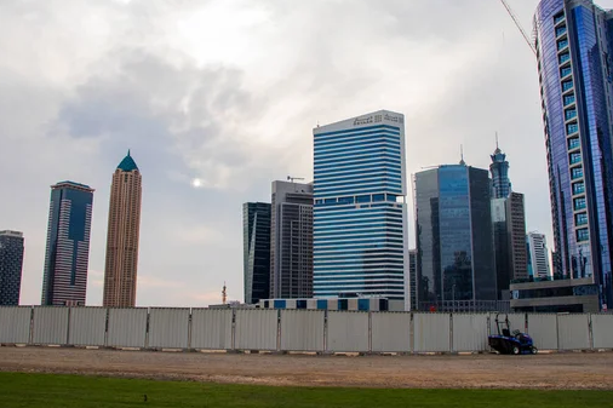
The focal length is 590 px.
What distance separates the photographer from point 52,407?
1549cm

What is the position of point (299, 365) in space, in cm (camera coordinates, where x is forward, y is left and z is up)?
(3497, 39, -951)

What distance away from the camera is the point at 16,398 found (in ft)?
54.8

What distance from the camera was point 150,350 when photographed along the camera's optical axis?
4431 cm

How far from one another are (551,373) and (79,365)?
79.8ft

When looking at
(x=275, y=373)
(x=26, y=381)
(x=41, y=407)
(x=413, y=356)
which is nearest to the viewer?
(x=41, y=407)

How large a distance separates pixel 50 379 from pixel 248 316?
23.1m

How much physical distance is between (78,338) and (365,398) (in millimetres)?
34125

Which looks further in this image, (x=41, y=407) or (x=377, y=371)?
(x=377, y=371)

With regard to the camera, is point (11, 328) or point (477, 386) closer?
point (477, 386)

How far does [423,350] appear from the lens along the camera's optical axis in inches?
1806

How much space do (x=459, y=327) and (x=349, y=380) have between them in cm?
2405

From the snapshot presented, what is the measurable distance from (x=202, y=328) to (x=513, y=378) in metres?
24.5

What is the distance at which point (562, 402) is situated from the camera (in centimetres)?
1780

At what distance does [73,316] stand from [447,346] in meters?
29.4

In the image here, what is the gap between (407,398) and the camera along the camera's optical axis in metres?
18.2

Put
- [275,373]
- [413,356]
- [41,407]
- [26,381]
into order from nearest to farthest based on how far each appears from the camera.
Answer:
[41,407] → [26,381] → [275,373] → [413,356]

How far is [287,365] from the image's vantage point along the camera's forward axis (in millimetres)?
34759

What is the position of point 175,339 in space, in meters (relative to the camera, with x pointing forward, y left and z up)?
(44.72, 9.89, -10.24)

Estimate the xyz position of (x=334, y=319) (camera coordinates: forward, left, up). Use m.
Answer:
(44.63, -2.15, -8.69)

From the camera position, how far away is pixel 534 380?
26.3 m

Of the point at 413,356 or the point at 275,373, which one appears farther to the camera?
the point at 413,356

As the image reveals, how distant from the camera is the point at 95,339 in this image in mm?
45623
